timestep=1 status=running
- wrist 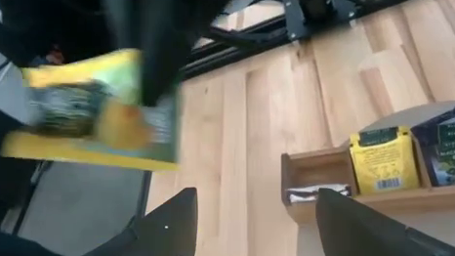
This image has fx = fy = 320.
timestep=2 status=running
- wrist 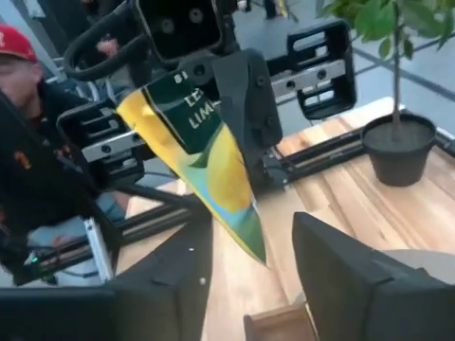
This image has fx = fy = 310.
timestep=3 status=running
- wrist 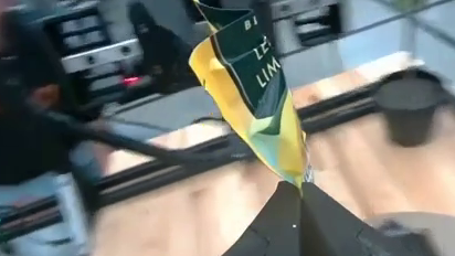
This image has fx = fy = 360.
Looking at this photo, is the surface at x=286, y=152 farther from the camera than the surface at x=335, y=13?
Nope.

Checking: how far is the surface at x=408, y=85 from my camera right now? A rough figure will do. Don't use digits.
Fifty-nine centimetres.

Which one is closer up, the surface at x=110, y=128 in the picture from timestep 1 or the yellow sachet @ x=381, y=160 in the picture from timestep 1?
The surface at x=110, y=128 in the picture from timestep 1.

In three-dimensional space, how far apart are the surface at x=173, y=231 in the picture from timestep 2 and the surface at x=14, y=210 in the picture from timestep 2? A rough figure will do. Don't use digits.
Thirty-seven centimetres.

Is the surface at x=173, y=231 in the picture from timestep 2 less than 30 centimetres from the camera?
Nope.

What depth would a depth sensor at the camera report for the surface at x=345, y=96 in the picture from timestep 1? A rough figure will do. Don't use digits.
Fifty centimetres.

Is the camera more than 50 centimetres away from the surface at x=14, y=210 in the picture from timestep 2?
Yep.

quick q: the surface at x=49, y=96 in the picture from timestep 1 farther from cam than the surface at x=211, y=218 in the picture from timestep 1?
Nope.

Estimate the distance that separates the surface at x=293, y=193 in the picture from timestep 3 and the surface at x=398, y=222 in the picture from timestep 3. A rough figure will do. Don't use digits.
Forty-four centimetres.

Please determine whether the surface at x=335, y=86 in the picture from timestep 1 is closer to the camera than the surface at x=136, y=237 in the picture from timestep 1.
Nope.

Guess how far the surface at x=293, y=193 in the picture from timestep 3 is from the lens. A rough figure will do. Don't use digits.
Nine centimetres.

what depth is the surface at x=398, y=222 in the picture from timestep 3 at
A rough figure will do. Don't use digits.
Forty-six centimetres.

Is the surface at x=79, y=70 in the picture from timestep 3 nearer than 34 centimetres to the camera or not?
Yep.

